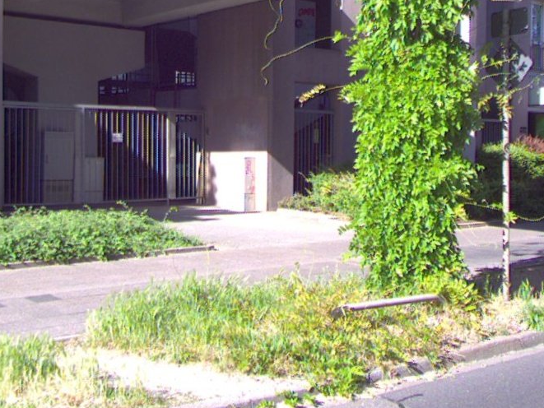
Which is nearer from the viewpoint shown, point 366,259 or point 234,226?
point 366,259

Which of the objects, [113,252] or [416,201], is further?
[113,252]

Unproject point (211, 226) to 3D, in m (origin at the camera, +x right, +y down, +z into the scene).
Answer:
(-1.05, 0.36, 13.89)

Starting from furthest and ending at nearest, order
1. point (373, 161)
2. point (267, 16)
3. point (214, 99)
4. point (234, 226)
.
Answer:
point (214, 99) → point (267, 16) → point (234, 226) → point (373, 161)

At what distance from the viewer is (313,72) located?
18242 mm

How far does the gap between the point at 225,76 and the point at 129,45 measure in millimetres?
2789

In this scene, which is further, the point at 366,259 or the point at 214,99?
the point at 214,99

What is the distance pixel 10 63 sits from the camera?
17.6 m

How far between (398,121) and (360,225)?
3.47 feet

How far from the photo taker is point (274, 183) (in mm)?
17657

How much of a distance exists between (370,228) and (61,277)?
3394 mm

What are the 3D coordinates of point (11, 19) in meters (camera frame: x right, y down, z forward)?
(-5.77, -3.92, 17.42)

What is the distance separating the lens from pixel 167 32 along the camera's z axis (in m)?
24.0

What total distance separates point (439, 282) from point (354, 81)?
2083 mm

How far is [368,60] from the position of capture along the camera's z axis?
7.77 meters

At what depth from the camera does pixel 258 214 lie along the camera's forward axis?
16.2m

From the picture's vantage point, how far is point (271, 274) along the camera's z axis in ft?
31.0

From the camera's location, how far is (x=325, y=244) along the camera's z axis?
1200 cm

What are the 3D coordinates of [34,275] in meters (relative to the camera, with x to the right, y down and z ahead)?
(-2.60, 0.77, 8.81)

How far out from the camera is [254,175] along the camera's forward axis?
1774cm

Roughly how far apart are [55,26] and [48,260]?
9938mm

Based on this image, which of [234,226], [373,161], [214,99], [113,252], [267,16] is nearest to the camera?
[373,161]

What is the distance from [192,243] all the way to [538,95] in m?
16.4
